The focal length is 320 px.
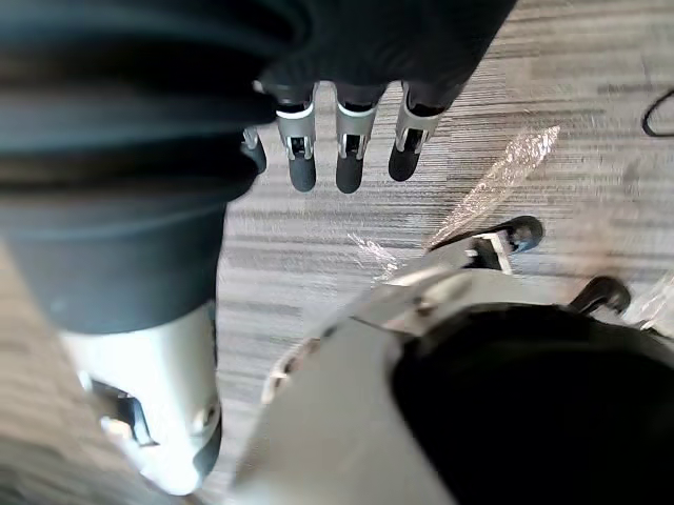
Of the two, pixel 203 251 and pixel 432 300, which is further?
pixel 432 300

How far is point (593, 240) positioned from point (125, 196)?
657 millimetres

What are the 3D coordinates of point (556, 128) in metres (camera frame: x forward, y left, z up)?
(0.512, -0.367, 0.217)

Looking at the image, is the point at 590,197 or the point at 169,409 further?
the point at 590,197

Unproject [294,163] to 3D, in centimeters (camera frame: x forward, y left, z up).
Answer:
(16.0, 1.8, 5.0)

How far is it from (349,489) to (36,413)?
1266 millimetres

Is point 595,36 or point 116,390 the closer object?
point 116,390

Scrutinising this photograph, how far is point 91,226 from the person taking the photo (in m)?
0.047

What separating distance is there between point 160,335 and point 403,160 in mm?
132

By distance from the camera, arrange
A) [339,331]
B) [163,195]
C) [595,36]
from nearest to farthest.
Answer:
[163,195] < [339,331] < [595,36]

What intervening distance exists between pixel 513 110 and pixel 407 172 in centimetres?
49.4

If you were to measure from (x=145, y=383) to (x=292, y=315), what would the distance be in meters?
0.612

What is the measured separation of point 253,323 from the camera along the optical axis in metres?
0.698

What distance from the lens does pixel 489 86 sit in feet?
1.749

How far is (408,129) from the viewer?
13.3 cm

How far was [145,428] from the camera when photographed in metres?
0.068

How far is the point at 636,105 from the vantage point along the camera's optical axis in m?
0.480

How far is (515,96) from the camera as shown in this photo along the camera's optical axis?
524 mm

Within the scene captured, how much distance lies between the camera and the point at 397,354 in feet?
0.381

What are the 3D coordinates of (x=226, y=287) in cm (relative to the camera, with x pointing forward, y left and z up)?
(71.3, 23.2, -5.6)

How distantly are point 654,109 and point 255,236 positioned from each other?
71.2 cm

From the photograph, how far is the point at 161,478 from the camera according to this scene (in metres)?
0.080

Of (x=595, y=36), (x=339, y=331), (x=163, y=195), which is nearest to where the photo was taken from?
(x=163, y=195)
